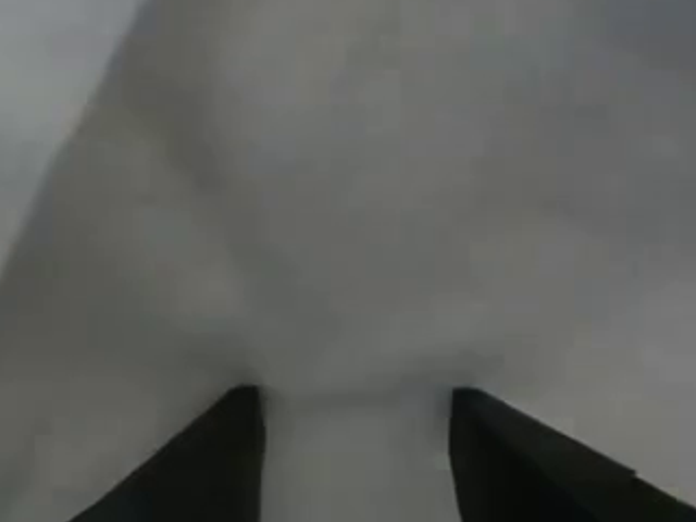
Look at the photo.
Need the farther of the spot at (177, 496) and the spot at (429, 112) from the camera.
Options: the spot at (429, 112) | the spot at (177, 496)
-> the spot at (429, 112)
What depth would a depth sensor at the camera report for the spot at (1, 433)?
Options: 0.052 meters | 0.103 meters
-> 0.103 meters
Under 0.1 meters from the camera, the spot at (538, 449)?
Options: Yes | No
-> Yes
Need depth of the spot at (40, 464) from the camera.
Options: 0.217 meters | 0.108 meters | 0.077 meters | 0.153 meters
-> 0.108 meters
